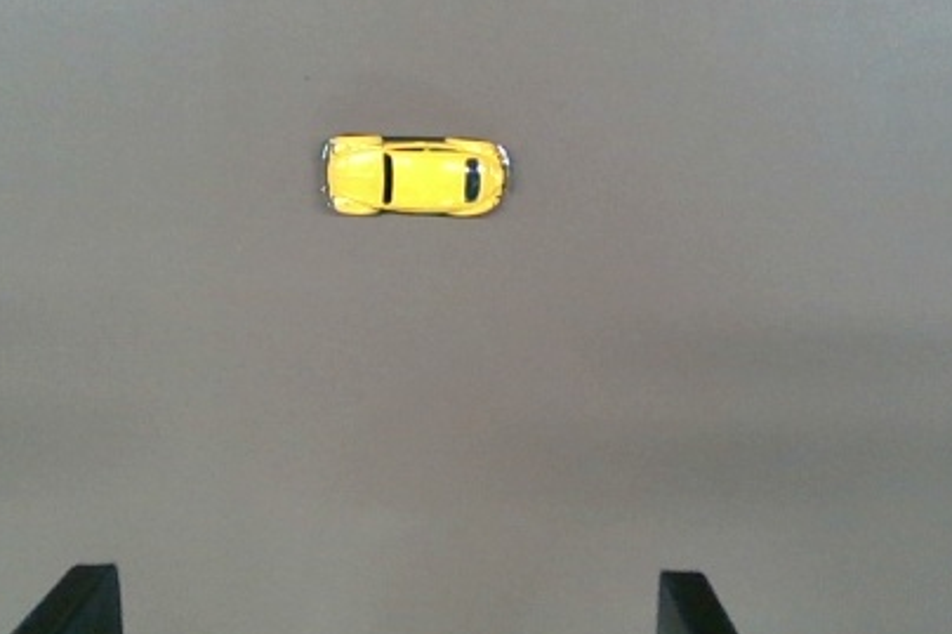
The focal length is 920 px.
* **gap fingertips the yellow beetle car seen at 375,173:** 39.7 centimeters
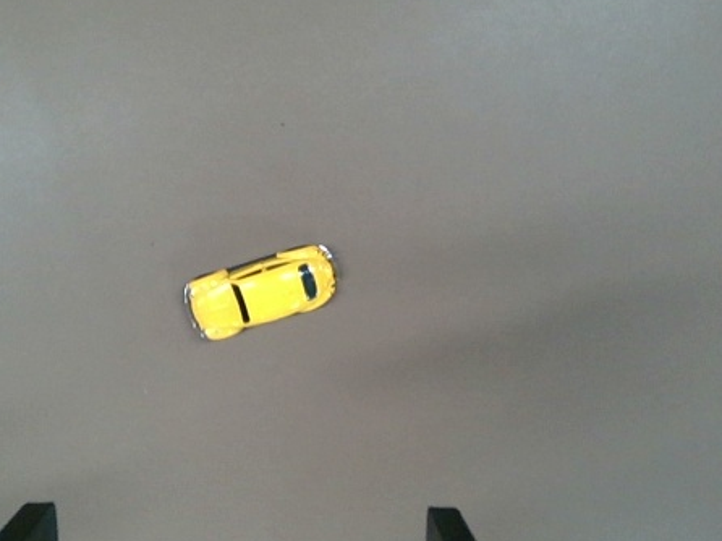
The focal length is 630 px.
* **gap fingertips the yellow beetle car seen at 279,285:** 28.7 centimeters
